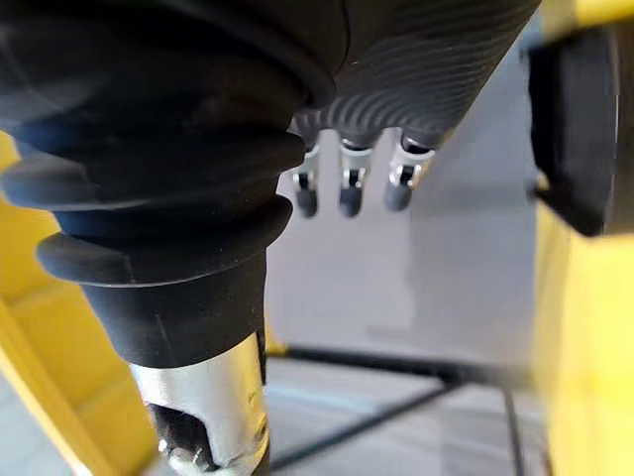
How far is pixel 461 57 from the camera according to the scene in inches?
3.15

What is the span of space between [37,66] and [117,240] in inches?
1.23

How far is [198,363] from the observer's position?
0.082 meters

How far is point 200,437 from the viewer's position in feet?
0.286

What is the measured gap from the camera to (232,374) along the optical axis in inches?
3.47

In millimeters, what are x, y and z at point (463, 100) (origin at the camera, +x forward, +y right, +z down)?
(100, 51, -50)

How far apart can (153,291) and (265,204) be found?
35 millimetres

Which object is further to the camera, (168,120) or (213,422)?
(213,422)

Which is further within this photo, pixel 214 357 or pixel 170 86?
pixel 214 357

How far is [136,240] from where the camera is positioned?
2.39 inches

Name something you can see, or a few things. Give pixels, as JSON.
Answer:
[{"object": "black housing", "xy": [571, 129]}]

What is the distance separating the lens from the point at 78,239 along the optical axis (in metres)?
0.062

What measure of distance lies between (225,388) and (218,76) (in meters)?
0.079

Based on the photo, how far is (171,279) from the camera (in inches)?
2.47

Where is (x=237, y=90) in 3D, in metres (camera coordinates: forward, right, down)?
(0.052, -0.012, -0.028)

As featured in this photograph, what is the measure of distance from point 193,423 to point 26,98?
0.272 feet

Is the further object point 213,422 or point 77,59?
point 213,422

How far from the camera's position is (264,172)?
0.065 m
